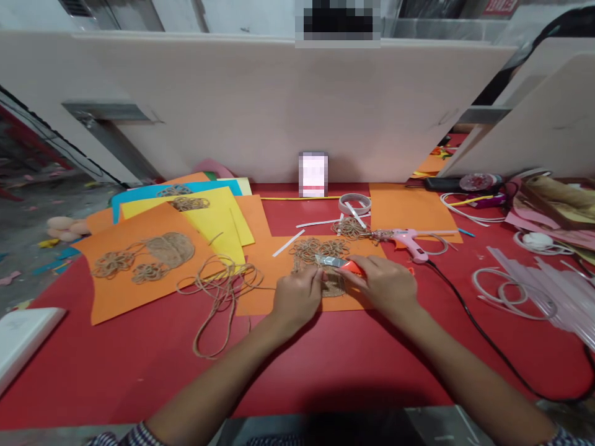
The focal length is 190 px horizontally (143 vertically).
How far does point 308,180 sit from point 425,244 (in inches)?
14.58

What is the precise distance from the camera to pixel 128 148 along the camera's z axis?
514mm

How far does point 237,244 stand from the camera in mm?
438

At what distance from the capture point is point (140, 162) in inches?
21.79

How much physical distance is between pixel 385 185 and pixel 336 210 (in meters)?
0.227

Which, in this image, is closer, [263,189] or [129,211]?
[129,211]

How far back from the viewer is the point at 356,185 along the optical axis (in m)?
0.638

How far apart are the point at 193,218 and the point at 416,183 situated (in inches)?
26.50

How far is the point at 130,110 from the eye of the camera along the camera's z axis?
41.9 cm

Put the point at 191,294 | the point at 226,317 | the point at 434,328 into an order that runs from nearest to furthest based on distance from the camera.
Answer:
1. the point at 434,328
2. the point at 226,317
3. the point at 191,294

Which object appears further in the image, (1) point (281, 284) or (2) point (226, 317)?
(2) point (226, 317)

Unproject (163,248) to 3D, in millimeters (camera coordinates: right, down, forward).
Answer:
(-271, 67, 413)

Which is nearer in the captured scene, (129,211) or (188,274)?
(188,274)

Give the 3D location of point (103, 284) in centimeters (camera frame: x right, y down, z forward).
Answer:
(-36.3, 15.1, 38.9)

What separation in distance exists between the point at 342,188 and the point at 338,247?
31.5cm

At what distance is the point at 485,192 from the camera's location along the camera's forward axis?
0.512m

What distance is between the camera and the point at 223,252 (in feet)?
1.389

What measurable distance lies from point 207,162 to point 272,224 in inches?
11.82

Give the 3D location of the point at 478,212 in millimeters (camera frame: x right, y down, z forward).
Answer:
(512, -41, 514)

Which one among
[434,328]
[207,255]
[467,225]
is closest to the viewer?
[434,328]

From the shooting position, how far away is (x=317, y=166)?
0.534 m

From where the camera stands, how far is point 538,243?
0.407 metres

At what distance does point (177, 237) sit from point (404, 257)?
481mm
